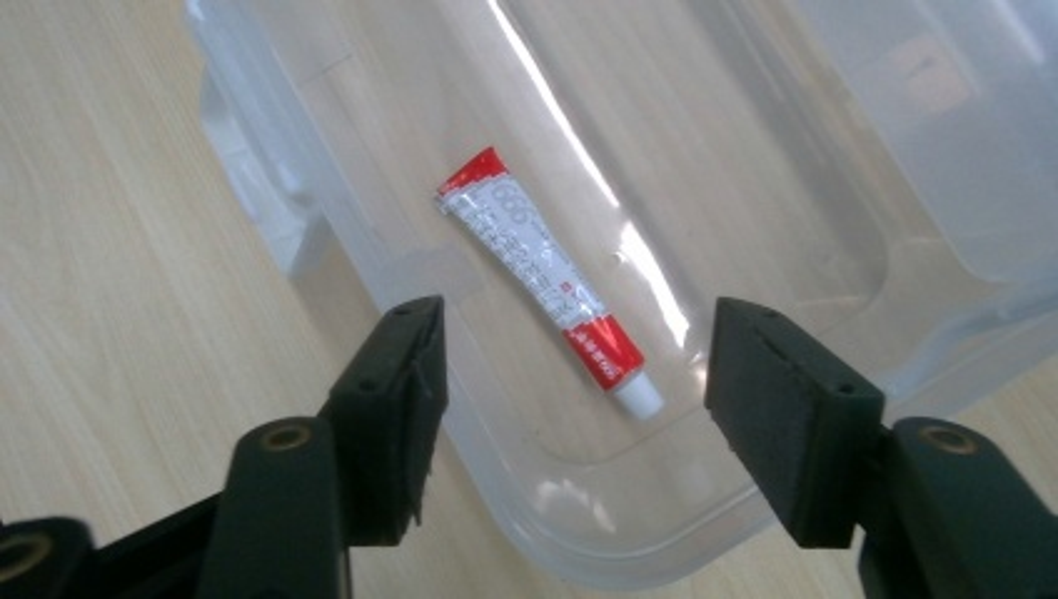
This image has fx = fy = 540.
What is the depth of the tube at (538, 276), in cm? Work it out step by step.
Physical span ≈ 13.2 cm
Edge pixels: (461, 169), (640, 418)
Span in the image = √((640 − 461)² + (418 − 169)²) = 307 px
Depth = focal length × physical span / span in the image = 540 × 13.2 / 307 = 23.2 cm
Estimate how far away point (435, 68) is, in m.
0.245
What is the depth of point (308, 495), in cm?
5.7
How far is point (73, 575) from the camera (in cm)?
5.1
